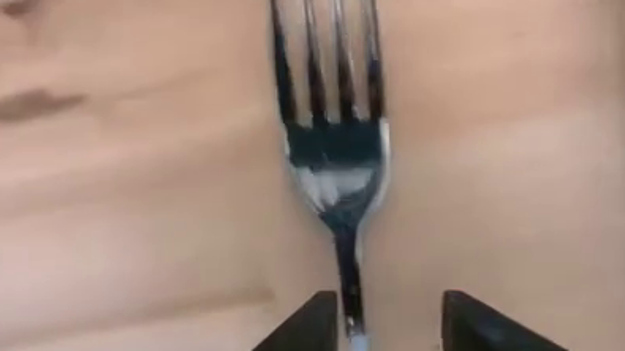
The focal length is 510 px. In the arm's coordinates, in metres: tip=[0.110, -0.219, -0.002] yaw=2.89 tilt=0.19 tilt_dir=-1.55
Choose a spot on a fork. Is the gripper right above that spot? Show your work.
Fork: pixel (331, 139)
Where the gripper would land: (395, 292)
Offset right in the image ≈ -0.014 m
Offset up in the image ≈ 0.036 m
Image right, in the arm's axes = (cos(yaw), sin(yaw)) = (cos(2.89), sin(2.89)) = (-0.969, 0.249)
Image up, in the arm's axes = (-sin(yaw), cos(yaw)) = (-0.249, -0.969)
Move = offset right · image right + offset up · image up = -0.014 · (-0.969, 0.249) + 0.036 · (-0.249, -0.969) = (0.005, -0.038) m
Target = tip + move = (0.110, -0.219) + (0.005, -0.038) = (0.115, -0.257) m
Distance to move = √(0.005² + (-0.038)²) = 0.038 m
Lined up (within 0.02 m)? 0.038 ≥ 0.02, so no
